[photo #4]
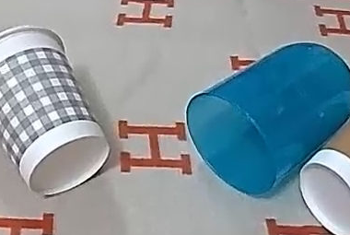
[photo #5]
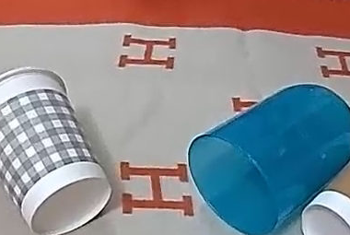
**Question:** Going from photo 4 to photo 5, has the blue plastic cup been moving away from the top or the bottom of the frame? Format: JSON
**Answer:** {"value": "the top"}

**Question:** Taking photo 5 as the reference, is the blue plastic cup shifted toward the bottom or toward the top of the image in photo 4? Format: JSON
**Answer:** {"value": "toward the top"}

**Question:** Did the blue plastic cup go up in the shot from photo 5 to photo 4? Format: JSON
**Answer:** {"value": "yes"}

